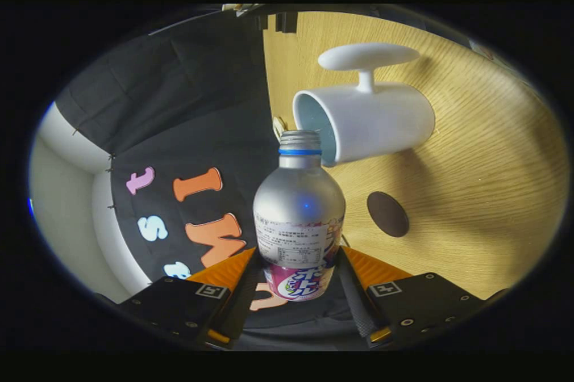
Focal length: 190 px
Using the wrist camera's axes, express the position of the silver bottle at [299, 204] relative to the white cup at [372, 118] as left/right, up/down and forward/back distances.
left: 38 mm, down: 52 mm, forward: 15 mm
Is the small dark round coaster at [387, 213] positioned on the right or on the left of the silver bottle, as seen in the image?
right
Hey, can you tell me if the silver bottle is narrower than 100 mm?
yes
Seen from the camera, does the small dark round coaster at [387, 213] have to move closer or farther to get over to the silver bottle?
closer
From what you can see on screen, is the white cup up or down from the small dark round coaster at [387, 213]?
up
